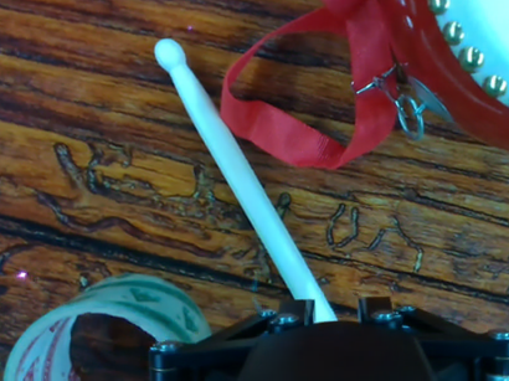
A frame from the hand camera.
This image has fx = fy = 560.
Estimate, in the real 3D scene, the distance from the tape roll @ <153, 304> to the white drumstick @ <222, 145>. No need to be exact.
0.09 metres
